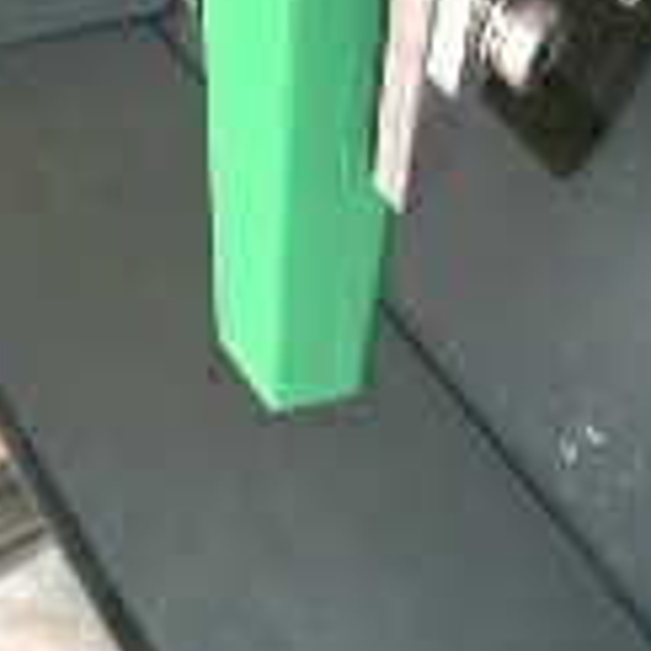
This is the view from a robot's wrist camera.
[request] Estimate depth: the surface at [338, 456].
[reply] The surface at [338, 456] sits about 48.9 centimeters away.
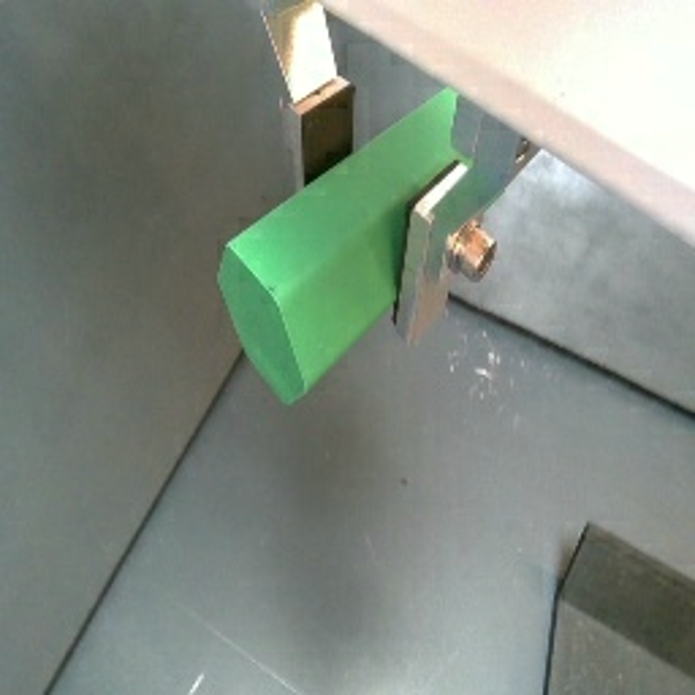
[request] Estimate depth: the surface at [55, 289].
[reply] The surface at [55, 289] sits about 23.8 centimeters away.
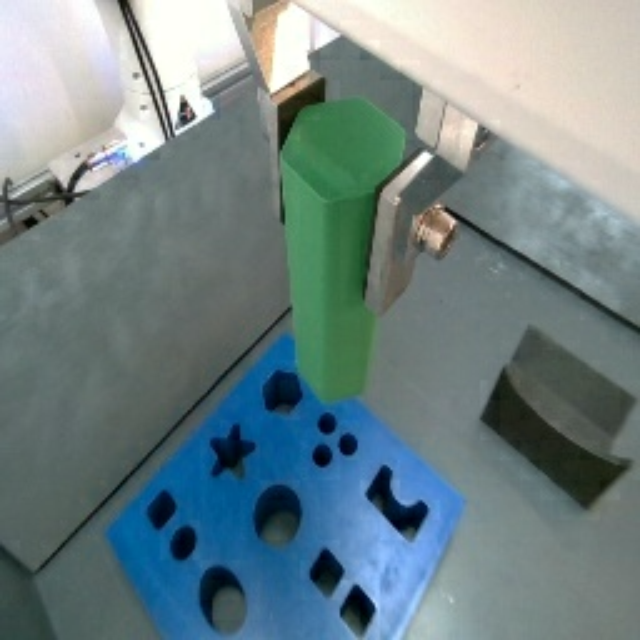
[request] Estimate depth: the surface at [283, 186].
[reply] The surface at [283, 186] sits about 13.4 centimeters away.
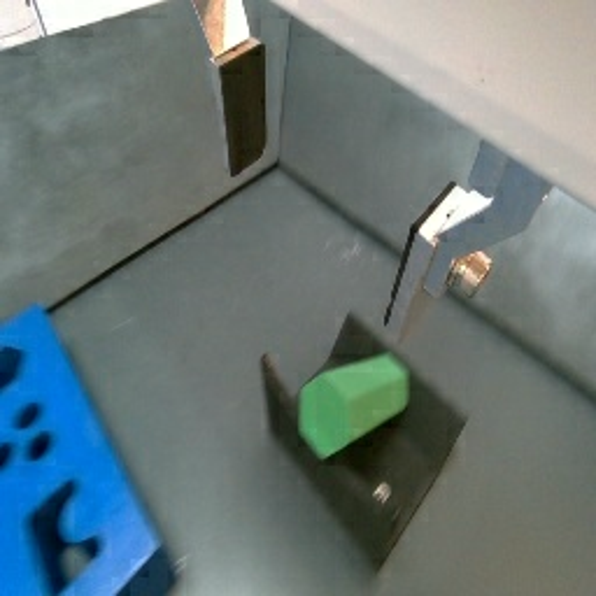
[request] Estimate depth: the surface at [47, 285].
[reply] The surface at [47, 285] sits about 40.0 centimeters away.
